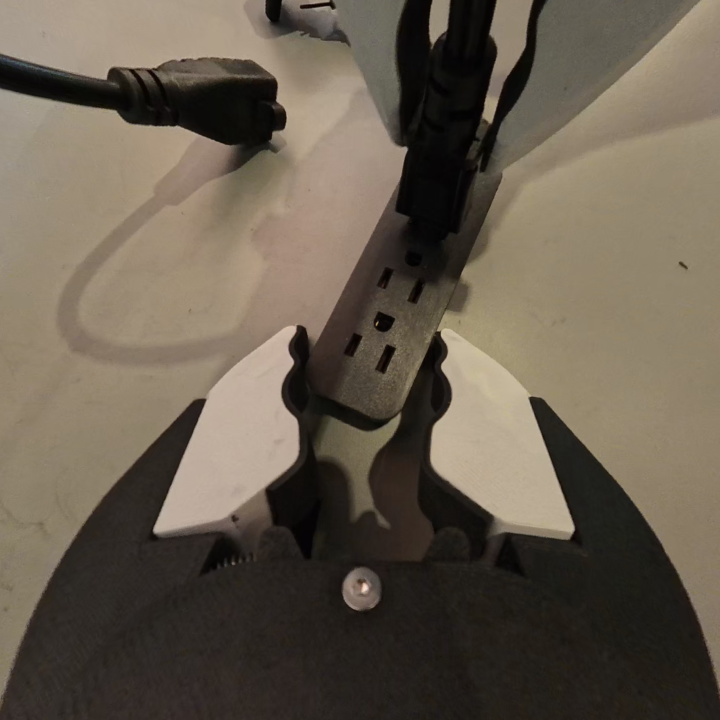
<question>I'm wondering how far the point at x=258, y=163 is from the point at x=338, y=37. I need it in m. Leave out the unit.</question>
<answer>0.090</answer>
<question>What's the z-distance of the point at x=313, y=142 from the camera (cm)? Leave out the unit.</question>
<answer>16.9</answer>
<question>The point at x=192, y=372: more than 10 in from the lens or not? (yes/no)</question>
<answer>No.</answer>
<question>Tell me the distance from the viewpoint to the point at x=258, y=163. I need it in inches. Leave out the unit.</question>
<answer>6.6</answer>
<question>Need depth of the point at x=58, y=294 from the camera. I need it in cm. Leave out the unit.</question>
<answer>15.7</answer>
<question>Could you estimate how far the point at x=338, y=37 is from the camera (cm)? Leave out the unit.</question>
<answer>18.3</answer>
